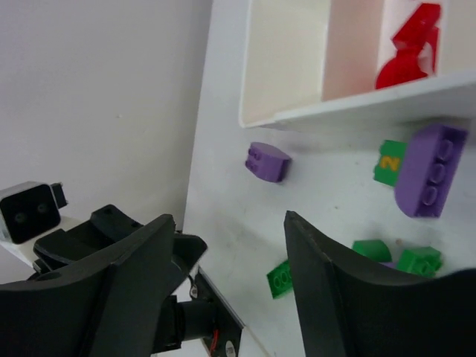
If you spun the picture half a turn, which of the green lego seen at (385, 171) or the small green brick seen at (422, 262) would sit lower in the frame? the green lego
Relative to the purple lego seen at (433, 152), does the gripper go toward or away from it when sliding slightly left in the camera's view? away from
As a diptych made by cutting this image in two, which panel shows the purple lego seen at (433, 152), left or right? right
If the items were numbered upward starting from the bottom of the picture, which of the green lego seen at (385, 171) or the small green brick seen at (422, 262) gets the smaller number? the small green brick
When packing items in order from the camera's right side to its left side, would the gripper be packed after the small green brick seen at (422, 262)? yes
